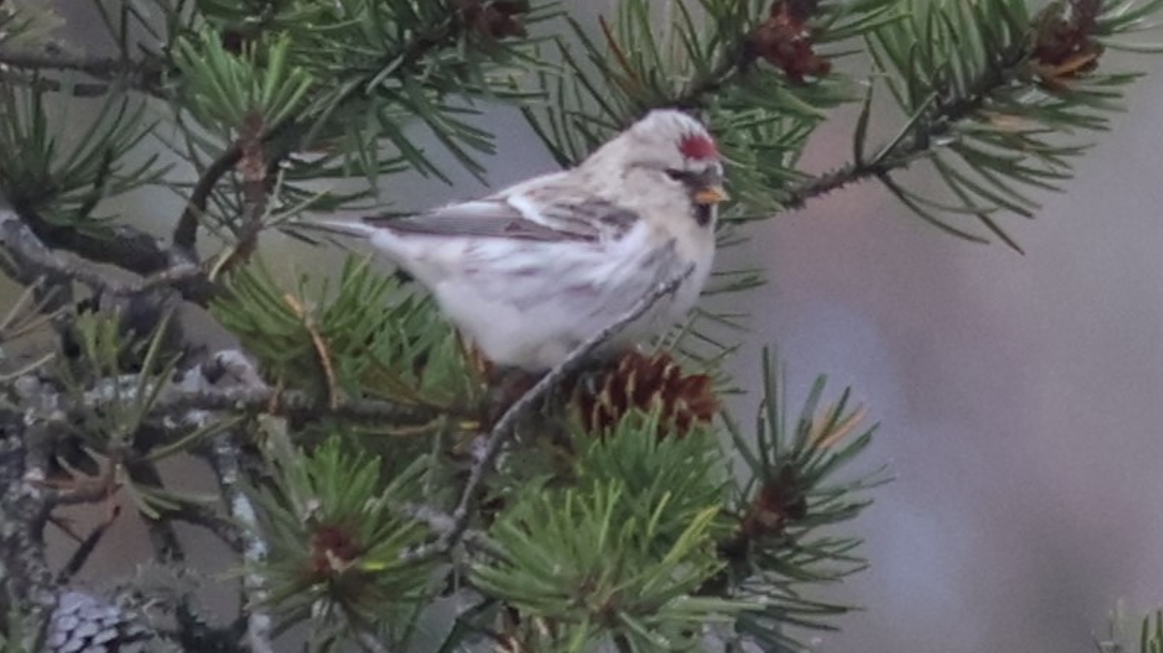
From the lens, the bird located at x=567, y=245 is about 97.3 cm away.
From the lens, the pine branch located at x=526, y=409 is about 72.7 cm away.
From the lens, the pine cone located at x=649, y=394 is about 78.6 cm away.
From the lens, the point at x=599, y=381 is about 79.7 cm away.
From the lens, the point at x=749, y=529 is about 78.6 cm away.
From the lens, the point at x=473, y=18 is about 80.5 cm away.
